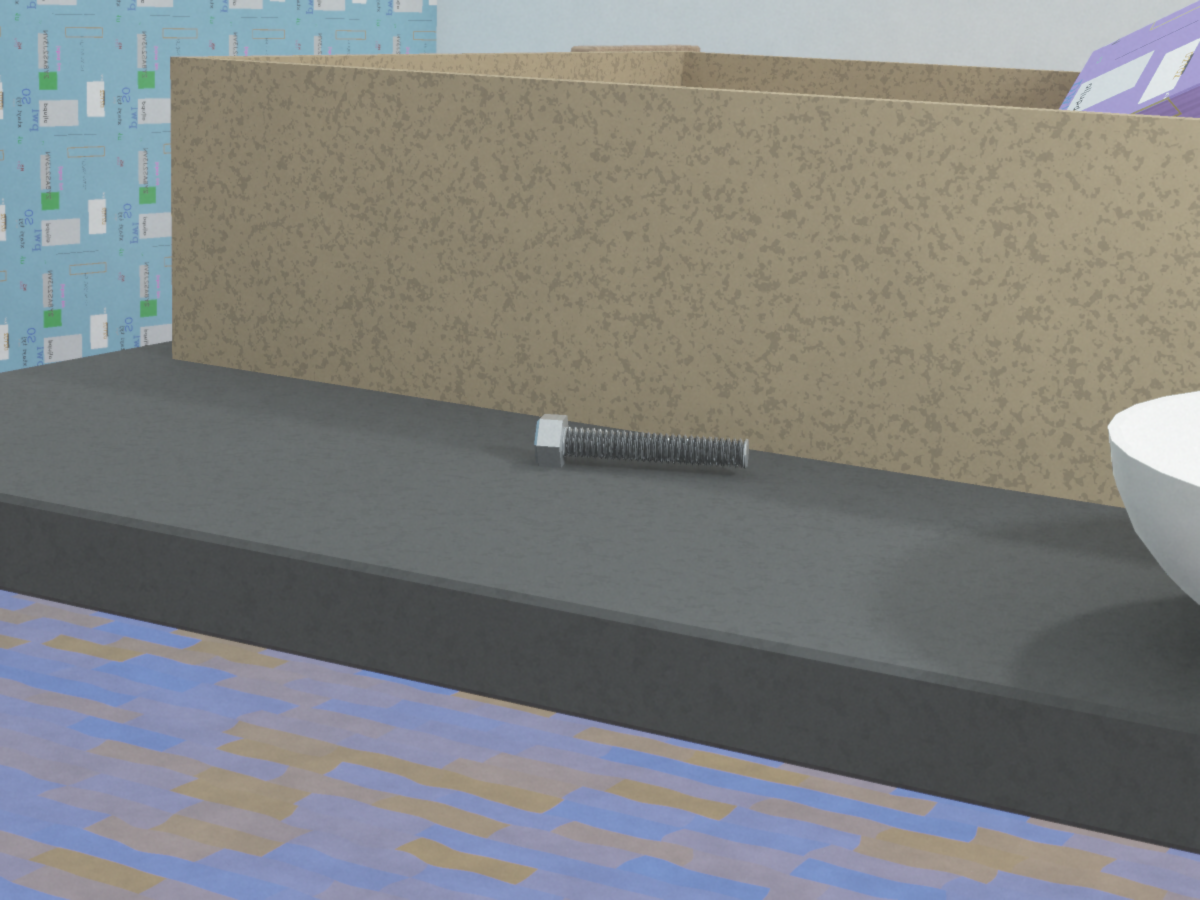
Prompt: What depth would a depth sensor at the camera report for point <714, 852>?
Response: 92.3 inches

Prompt: Distance from the bolt at pixel <631, 446> to point <714, 852>?
Response: 67.4 inches

Prompt: Could you estimate how far point <868, 6> is from the camera?
Response: 155.4 inches

